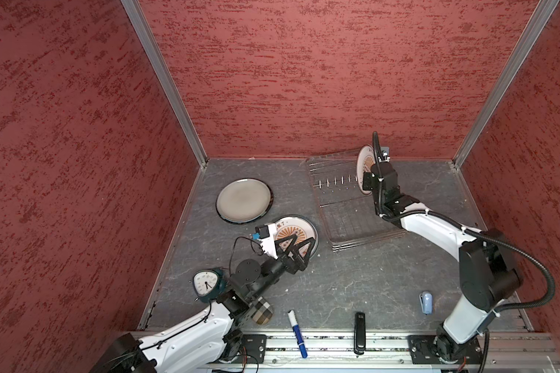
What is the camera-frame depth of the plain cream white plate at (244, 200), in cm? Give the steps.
Real size ~ 22.1 cm
Opposite edges: (216, 200), (273, 200)
Apparent size = 273 - 216 = 57 px
Focal length ~ 270 px
Distance from the camera = focal length * real size / apparent size = 270 * 22.1 / 57 = 104.7 cm
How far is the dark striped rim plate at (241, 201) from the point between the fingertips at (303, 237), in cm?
39.7
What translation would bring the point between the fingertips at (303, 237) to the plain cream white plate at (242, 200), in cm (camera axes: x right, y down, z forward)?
-25.8, -8.8, 28.9
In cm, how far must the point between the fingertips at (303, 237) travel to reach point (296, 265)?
9.4
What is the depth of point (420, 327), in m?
0.798
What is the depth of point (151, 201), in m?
0.906
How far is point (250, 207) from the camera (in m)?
1.042
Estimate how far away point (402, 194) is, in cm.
72.7
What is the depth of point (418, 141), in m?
1.206
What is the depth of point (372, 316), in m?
0.814
